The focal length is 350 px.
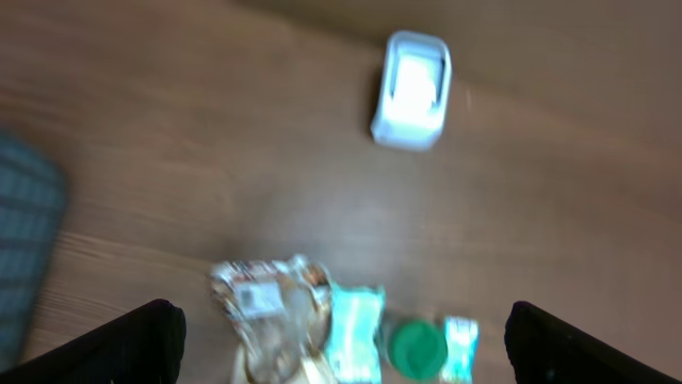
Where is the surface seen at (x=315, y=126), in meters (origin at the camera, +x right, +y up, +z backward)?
(-0.039, 0.098, -0.510)

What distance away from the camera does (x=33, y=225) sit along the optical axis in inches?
14.54

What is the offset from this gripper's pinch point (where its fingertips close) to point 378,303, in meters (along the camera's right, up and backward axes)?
(0.047, -0.106, -0.343)

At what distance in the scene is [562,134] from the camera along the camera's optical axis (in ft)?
1.936

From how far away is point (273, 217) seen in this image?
1.547 feet

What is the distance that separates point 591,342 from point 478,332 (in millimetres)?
478

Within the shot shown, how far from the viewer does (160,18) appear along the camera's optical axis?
0.500 m

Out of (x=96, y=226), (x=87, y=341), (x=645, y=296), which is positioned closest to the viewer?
(x=87, y=341)

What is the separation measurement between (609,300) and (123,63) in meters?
0.809

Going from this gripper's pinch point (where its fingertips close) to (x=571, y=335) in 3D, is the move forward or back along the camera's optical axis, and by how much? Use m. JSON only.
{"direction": "back", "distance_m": 0.024}

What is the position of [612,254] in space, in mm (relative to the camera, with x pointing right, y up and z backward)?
(442, -100, -561)

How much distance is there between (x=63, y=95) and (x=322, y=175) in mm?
359

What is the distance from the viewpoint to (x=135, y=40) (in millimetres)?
487

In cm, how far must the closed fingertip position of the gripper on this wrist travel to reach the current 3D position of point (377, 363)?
38.5

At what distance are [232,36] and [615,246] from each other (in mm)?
695

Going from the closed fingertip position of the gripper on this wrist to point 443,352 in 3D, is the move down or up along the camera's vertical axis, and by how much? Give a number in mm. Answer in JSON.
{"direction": "down", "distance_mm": 145}

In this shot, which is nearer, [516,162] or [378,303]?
[378,303]

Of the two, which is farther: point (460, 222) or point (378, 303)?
point (460, 222)

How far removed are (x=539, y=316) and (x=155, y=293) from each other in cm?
45.3

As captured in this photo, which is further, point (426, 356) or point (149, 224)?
point (149, 224)

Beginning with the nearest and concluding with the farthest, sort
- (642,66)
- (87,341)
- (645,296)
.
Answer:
(87,341) < (645,296) < (642,66)

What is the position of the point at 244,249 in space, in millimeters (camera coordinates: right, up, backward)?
(-129, -73, -456)

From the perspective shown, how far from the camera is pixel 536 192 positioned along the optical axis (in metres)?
0.557

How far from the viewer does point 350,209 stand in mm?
494

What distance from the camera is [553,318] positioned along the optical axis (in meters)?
0.080

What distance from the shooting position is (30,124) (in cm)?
43.8

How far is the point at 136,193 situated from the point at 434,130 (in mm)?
403
